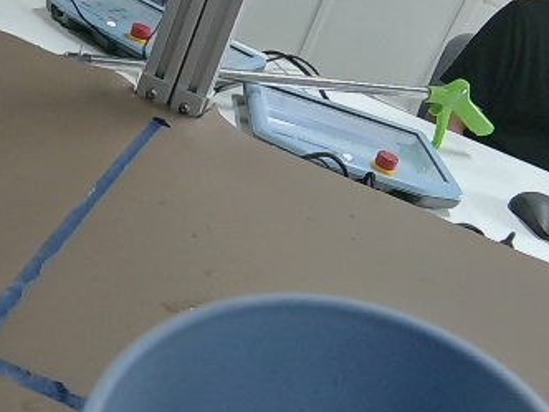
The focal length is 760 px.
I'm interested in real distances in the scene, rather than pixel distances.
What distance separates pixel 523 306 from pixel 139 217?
32.1cm

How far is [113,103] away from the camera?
2.154 ft

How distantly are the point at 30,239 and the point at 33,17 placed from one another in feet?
2.386

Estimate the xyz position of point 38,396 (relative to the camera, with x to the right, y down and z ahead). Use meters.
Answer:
(-0.107, 0.086, 0.345)

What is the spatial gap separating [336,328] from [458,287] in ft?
1.410

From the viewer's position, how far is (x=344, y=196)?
681 mm

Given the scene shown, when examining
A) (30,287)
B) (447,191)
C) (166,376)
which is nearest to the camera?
(166,376)

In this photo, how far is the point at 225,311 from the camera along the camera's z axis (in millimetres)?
197

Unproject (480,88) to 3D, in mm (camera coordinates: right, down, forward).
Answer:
(414, -237, 1555)

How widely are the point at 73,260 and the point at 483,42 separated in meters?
1.303

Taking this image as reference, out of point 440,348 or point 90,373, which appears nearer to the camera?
point 440,348

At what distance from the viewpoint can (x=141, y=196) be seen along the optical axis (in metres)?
0.538

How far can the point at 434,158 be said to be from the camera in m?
1.106

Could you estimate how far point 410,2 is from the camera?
2.470 m

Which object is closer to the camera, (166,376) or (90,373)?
(166,376)

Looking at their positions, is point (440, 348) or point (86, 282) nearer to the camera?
point (440, 348)

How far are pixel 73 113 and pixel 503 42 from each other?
3.762 feet

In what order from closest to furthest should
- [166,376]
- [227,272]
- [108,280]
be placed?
[166,376] < [108,280] < [227,272]

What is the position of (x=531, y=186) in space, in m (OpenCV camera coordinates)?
(0.425, -0.034, 1.293)

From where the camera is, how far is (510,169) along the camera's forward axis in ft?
4.367

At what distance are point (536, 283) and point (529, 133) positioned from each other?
94.1 cm

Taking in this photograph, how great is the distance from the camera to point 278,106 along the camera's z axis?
104.4 centimetres

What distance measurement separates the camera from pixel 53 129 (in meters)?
0.572
